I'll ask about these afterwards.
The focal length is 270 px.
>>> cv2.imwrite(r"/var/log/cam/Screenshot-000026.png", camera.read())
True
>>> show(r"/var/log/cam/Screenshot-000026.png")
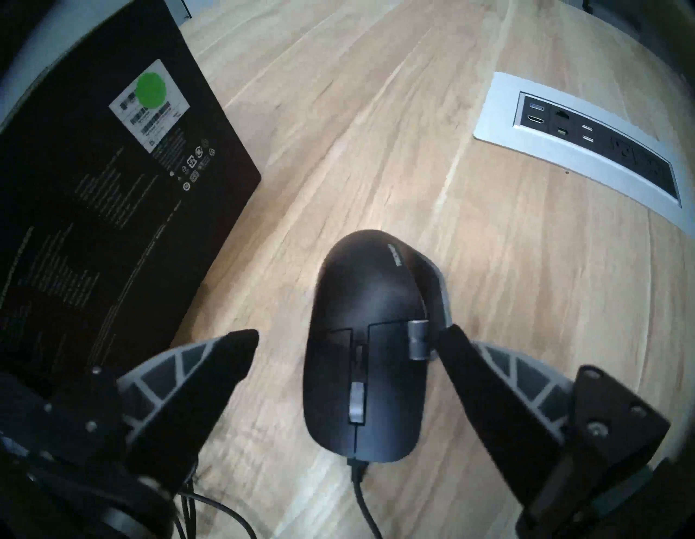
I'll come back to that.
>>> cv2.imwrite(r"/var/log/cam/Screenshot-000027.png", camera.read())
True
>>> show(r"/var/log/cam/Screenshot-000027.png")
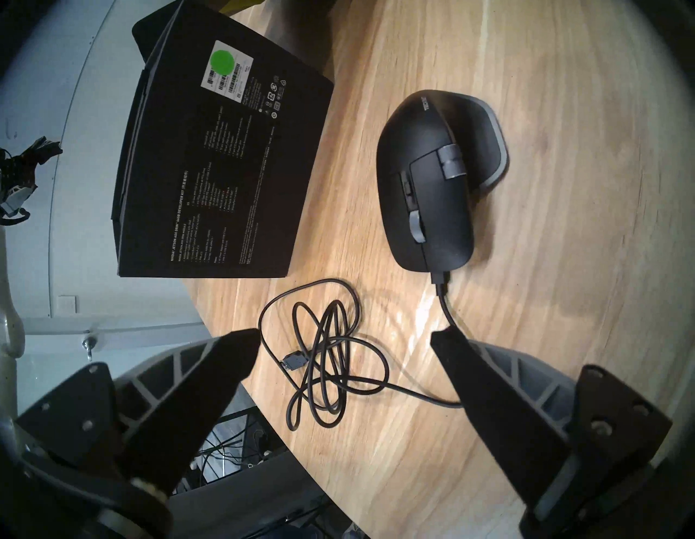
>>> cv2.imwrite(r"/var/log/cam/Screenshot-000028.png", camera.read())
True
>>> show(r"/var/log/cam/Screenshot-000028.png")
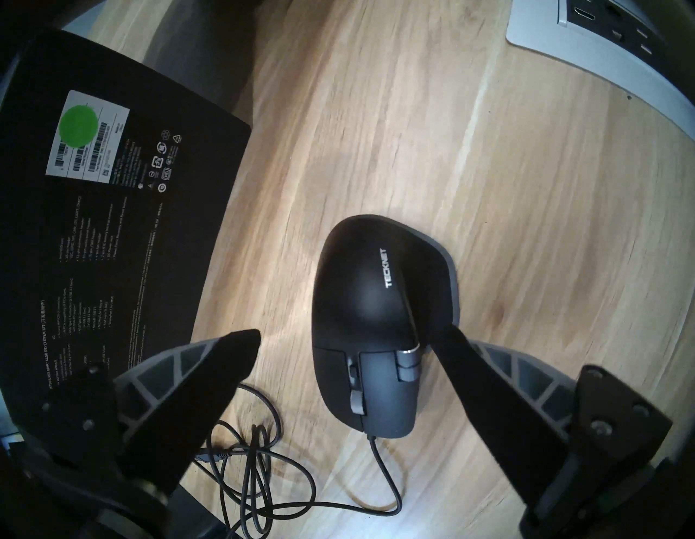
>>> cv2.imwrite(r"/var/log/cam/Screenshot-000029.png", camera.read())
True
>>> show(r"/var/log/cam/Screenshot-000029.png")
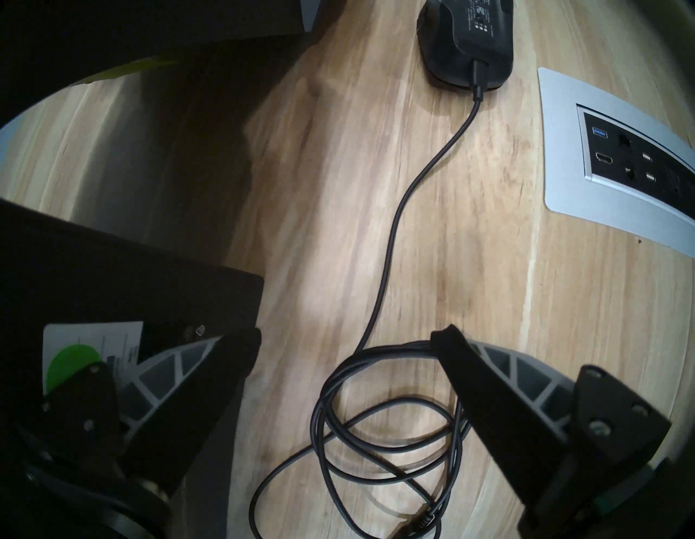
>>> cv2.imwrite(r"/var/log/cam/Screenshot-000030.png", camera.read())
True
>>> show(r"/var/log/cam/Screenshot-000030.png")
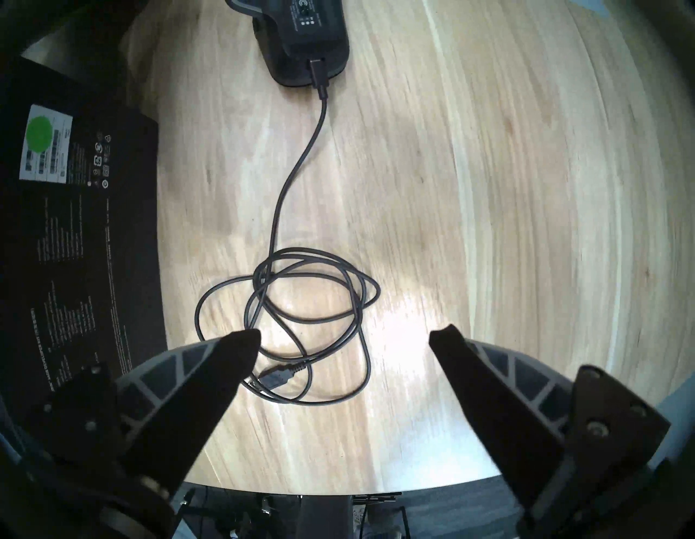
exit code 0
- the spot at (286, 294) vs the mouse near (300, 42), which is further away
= spot at (286, 294)
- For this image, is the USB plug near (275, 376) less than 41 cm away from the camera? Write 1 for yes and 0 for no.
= 1
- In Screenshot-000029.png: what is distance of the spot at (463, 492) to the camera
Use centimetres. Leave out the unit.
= 13.0
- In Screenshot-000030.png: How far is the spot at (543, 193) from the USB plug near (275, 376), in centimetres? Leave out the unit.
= 26.7
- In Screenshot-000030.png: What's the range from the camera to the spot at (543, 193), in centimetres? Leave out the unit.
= 19.7
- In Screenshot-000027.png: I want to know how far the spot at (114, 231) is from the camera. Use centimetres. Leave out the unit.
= 27.2
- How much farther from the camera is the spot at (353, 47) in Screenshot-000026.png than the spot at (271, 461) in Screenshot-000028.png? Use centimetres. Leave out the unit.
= 10.7
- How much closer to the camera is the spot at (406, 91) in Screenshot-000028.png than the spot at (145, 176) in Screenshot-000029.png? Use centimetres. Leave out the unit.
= 4.4
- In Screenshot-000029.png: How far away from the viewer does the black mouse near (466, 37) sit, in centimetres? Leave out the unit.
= 13.4
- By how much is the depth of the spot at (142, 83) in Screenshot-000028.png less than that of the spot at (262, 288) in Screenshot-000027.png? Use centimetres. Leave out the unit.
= 21.5
